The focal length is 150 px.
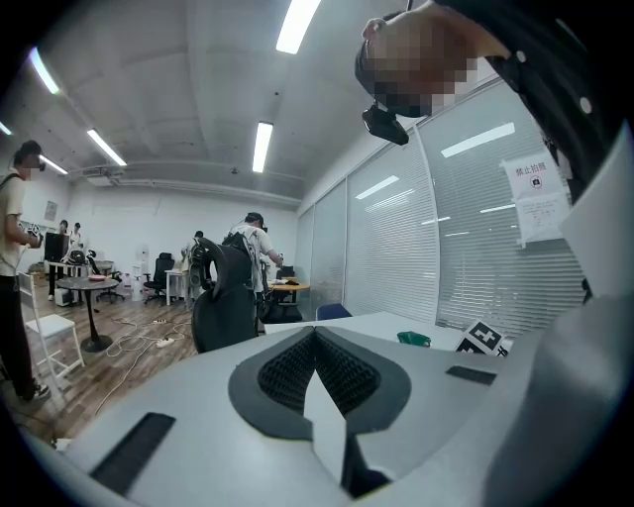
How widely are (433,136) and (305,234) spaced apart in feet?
9.454

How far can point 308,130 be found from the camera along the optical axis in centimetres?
235.1

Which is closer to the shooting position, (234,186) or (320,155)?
(320,155)

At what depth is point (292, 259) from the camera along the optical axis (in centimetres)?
413.1

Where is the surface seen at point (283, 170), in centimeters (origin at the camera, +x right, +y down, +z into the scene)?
(-84.4, -216.9, 359.2)

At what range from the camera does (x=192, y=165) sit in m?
2.881

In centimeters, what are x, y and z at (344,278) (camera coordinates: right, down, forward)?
(36.0, 32.7, 187.1)

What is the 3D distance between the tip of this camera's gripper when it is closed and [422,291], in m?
1.154

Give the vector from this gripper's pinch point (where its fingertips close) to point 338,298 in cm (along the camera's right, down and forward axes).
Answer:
(29.2, 55.9, 184.3)

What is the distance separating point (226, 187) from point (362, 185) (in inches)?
119.49

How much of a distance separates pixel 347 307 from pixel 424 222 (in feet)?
4.194

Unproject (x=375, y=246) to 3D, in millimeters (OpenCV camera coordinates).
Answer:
(595, -71, 1425)

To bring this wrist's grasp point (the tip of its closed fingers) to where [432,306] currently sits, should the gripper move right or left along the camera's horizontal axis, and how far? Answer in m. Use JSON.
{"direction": "right", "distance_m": 0.795}

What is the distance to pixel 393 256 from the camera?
1.219 meters

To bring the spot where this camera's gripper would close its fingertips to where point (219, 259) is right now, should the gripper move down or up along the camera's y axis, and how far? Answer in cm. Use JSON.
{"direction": "up", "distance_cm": 3.8}

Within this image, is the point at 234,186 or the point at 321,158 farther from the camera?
the point at 234,186

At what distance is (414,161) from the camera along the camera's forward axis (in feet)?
3.339

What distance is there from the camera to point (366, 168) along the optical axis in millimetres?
1612

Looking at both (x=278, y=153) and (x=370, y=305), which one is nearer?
(x=370, y=305)

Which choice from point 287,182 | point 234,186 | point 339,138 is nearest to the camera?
point 339,138

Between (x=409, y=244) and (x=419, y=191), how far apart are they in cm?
43.0

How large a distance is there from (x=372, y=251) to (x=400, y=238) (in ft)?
1.139

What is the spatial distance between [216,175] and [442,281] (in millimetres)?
4707

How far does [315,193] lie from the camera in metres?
2.952

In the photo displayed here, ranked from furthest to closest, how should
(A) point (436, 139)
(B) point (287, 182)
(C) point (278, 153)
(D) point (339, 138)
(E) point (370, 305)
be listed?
(B) point (287, 182) > (C) point (278, 153) > (D) point (339, 138) > (E) point (370, 305) > (A) point (436, 139)

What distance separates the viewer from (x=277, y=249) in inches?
156.87

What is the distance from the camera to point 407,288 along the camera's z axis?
3.479ft
